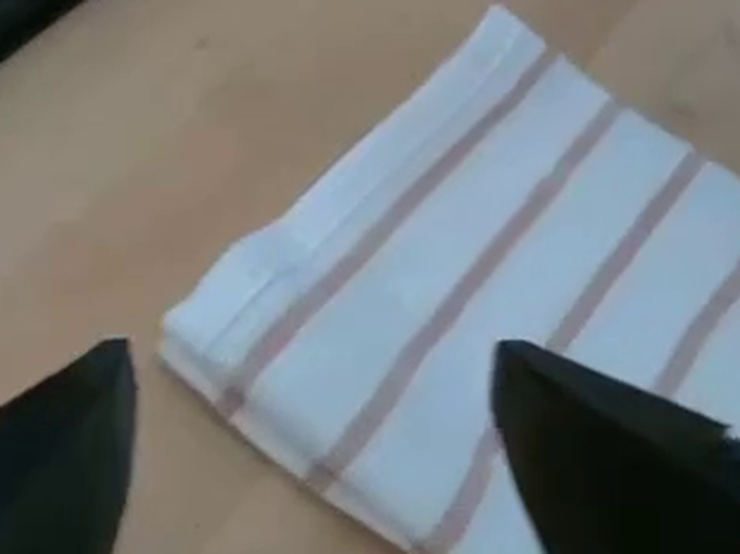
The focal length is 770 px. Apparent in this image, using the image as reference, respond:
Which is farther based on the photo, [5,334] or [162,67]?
[162,67]

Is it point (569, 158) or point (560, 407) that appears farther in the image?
point (569, 158)

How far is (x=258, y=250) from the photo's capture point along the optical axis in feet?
0.72

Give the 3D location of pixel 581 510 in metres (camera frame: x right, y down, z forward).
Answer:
(0.023, 0.026, 0.090)

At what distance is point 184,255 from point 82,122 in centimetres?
6.1

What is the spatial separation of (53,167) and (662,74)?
0.23m

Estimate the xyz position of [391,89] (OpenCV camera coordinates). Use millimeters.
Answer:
(7, -69, 285)

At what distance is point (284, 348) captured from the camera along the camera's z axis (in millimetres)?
213

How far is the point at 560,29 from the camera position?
1.038 ft

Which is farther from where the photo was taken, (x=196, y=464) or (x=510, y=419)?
(x=196, y=464)

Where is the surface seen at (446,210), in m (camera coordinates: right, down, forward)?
(0.024, -0.022, 0.259)

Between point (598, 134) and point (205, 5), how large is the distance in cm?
15.1

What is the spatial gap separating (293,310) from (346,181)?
52 mm

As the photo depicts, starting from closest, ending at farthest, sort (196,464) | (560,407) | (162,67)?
(560,407) → (196,464) → (162,67)

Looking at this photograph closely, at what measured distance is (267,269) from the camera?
0.22 meters

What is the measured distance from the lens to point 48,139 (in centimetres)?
24.3

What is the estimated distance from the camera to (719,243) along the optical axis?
279 mm

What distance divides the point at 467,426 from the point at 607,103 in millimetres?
138

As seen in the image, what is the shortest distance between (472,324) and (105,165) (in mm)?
128

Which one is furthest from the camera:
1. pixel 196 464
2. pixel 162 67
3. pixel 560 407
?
pixel 162 67

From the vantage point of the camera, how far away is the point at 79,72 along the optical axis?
0.843ft

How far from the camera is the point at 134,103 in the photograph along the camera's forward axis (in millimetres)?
257

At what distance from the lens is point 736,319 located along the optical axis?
26.9 centimetres
